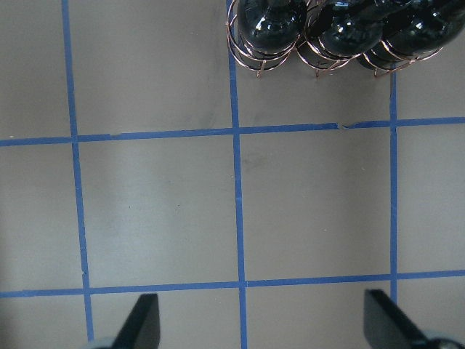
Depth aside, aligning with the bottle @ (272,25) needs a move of 0.9 inches to the right and 7.3 inches up.
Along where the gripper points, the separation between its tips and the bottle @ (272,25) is 7.0 inches.
